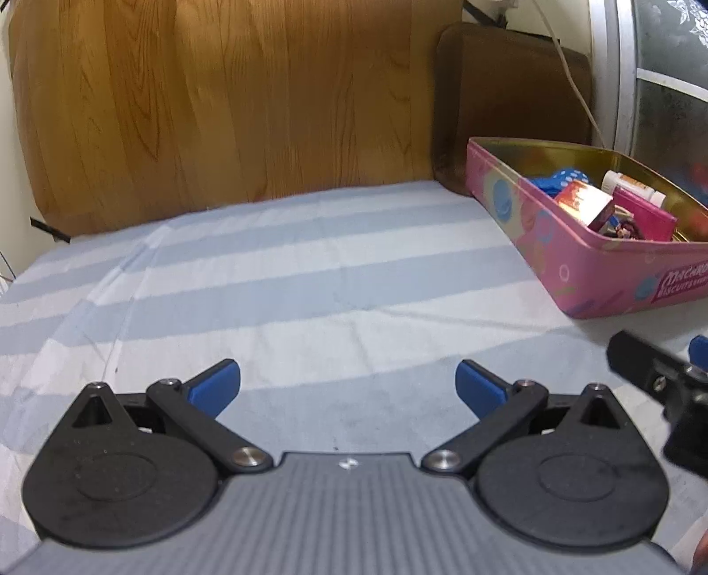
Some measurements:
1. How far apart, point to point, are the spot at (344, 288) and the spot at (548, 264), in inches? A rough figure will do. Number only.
7
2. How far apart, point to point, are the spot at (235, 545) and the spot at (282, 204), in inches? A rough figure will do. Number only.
18
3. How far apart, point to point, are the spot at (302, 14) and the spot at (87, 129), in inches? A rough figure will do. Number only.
14
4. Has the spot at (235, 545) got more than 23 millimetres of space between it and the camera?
yes
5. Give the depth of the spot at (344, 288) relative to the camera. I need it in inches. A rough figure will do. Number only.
11
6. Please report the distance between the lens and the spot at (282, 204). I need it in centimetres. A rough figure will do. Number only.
45
